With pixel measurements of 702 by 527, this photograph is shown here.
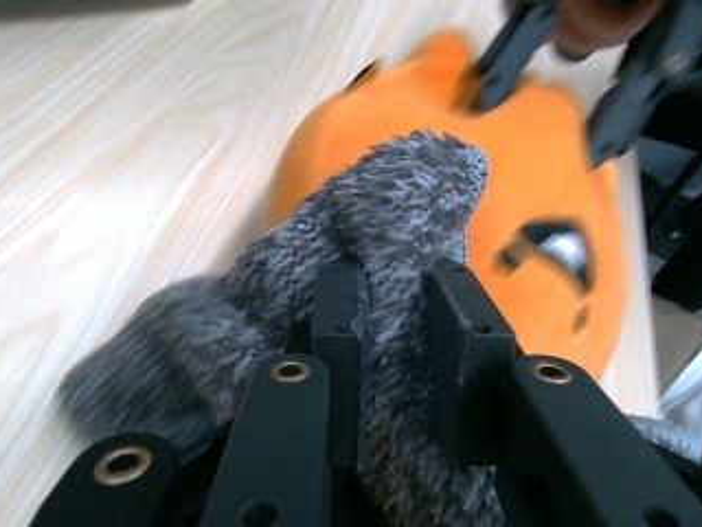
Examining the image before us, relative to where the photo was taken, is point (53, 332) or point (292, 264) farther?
point (53, 332)

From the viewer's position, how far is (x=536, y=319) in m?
0.125

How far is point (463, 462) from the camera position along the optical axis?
7.8cm

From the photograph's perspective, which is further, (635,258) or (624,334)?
(635,258)

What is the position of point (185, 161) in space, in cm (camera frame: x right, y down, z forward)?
(-7.6, -4.7, 21.7)

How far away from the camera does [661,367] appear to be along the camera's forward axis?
1.142ft

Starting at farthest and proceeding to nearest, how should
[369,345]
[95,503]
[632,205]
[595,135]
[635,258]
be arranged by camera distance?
[632,205]
[635,258]
[595,135]
[369,345]
[95,503]

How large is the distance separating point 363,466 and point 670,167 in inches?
63.65

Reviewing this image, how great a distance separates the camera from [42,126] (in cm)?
20.9

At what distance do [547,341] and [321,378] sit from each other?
0.265ft

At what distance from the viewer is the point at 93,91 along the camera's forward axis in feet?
0.745

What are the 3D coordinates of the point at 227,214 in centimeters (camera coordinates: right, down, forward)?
(-5.4, -2.1, 20.7)

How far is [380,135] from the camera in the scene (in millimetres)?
138

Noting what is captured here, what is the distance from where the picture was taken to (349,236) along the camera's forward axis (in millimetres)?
102

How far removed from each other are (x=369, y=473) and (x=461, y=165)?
7.4cm

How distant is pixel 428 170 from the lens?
0.112 m

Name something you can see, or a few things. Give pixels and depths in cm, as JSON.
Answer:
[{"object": "cloth", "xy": [382, 233], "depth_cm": 9.9}, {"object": "toy", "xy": [529, 185], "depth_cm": 14.7}]

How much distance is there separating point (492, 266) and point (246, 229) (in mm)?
116
